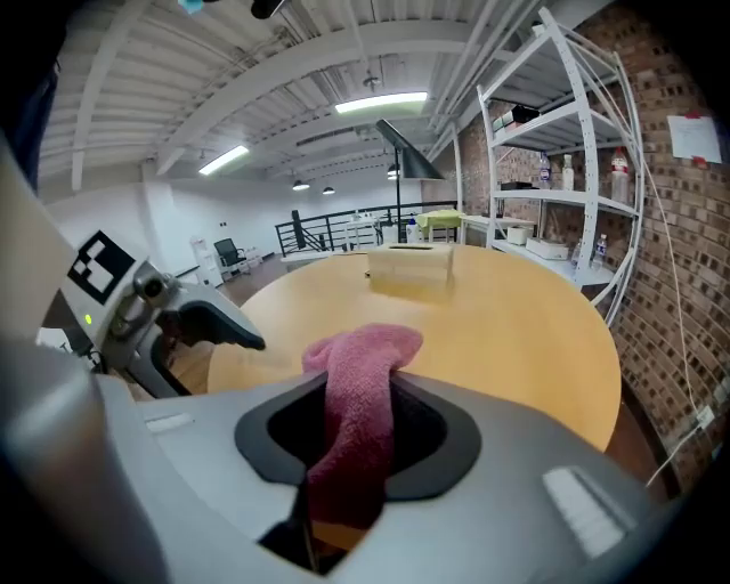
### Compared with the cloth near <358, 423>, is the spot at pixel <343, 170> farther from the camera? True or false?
True.

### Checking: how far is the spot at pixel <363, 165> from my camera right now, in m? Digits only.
4.604

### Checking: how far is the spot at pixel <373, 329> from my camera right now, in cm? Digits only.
10.6

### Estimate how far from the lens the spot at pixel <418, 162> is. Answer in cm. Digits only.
45.1

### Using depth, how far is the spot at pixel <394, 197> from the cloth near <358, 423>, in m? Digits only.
5.714

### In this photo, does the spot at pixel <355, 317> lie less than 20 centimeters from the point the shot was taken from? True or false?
False.

